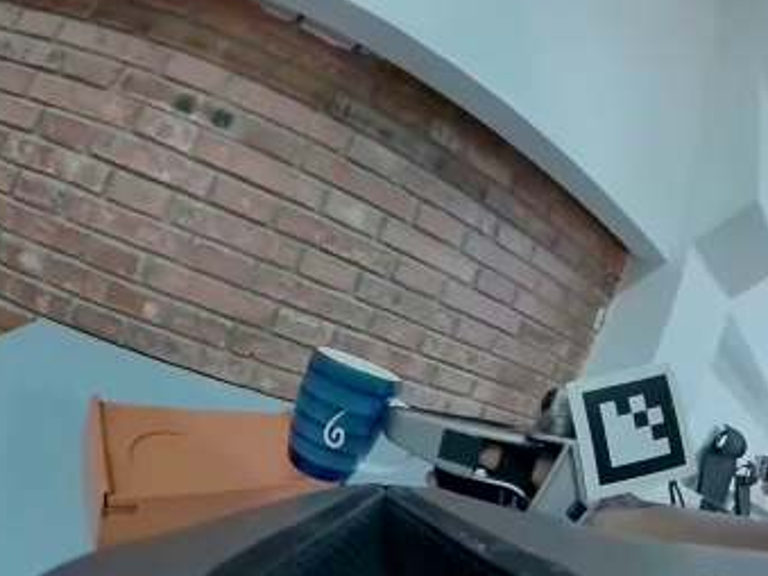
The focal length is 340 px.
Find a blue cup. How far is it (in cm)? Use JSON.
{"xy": [347, 393], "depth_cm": 23.5}
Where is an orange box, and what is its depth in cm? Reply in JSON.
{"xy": [166, 470], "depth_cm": 23.7}
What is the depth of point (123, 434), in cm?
25.2
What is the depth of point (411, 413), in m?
0.231
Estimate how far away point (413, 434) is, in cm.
22.7
